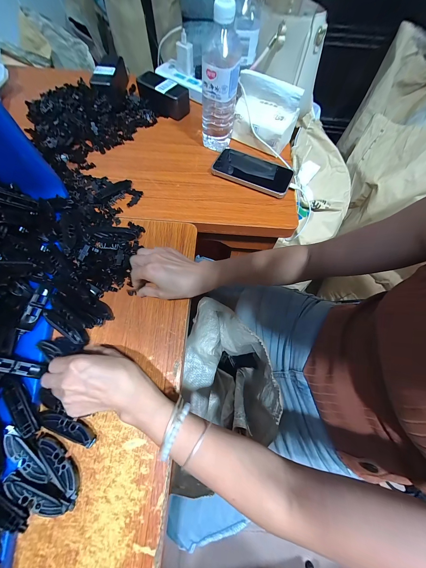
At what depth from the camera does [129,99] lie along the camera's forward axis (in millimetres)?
505

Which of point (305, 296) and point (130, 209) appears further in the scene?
point (305, 296)

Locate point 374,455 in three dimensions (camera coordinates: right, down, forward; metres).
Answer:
(0.223, 0.237, 0.291)

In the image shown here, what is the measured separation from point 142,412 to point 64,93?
0.69 meters

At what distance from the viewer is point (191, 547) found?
15.16 inches

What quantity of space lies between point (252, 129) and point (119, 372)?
0.53 m

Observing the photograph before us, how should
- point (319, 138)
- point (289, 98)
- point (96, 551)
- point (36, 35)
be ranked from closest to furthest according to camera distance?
point (96, 551) → point (289, 98) → point (319, 138) → point (36, 35)

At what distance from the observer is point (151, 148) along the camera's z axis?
48.6 cm

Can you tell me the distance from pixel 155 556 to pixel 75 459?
0.14 m

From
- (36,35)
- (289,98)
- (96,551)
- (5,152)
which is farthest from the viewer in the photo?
(36,35)

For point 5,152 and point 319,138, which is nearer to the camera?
point 5,152

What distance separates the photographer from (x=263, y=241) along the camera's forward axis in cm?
49.4

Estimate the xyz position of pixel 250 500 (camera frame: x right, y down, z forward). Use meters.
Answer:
(0.037, 0.214, 0.208)

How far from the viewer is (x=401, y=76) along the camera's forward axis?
0.81 m

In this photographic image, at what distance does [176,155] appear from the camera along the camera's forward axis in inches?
19.08

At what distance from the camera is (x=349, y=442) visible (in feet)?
1.01

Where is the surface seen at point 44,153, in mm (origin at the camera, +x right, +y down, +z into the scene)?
(-364, -284, 458)

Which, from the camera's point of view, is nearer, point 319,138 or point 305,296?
point 305,296

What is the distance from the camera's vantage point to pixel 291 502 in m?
0.20

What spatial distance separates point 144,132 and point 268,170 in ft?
1.04

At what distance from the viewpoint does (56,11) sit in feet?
3.34

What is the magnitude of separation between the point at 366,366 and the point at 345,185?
1.829 feet

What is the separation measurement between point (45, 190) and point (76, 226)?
0.294 feet
